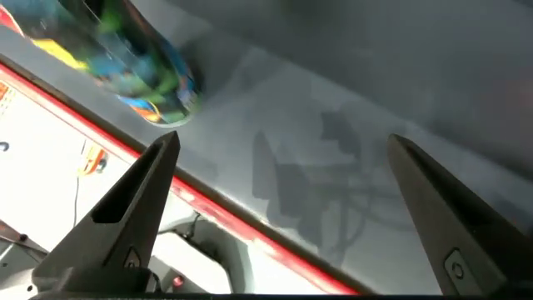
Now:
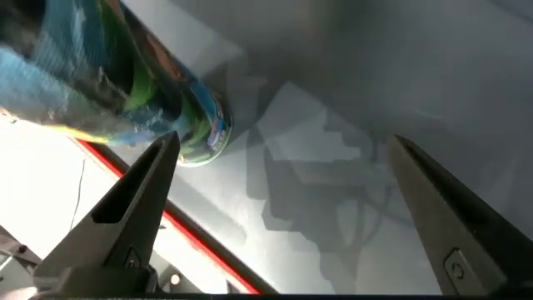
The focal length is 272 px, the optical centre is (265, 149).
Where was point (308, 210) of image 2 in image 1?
[276, 150]
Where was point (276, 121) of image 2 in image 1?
[243, 79]
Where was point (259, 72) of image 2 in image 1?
[226, 41]
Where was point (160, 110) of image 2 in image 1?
[133, 40]
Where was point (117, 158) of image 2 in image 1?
[105, 125]
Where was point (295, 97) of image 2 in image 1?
[258, 57]
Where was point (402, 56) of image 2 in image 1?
[347, 15]
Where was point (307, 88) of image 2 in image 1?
[268, 49]
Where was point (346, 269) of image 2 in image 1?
[314, 195]
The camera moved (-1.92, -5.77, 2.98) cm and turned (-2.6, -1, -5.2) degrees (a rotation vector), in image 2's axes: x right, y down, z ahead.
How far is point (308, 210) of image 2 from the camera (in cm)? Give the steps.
In image 1: (276, 150)
Lens distortion: small
Corrected for the turn = (276, 150) rotated by (2.6, 1, 5.2) degrees = (281, 139)
Disparity in y = 139 - 210 = -71 px
Pixels from centre = 139 - 149 = -10 px
Depth = (focal length * move down - pixels from centre * move ahead) / disparity = (272 * (-5.77) - (-10) * 2.98) / (-71) = (-1569.44 - (-29.8)) / (-71) = -1539.64 / (-71) = 21.7 cm
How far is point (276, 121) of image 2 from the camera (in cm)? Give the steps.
In image 1: (243, 79)
Lens distortion: small
Corrected for the turn = (243, 79) rotated by (2.6, 1, 5.2) degrees = (255, 64)
Disparity in y = 64 - 121 = -57 px
Pixels from centre = 64 - 149 = -85 px
Depth = (focal length * move down - pixels from centre * move ahead) / disparity = (272 * (-5.77) - (-85) * 2.98) / (-57) = (-1569.44 - (-253.3)) / (-57) = -1316.14 / (-57) = 23.1 cm
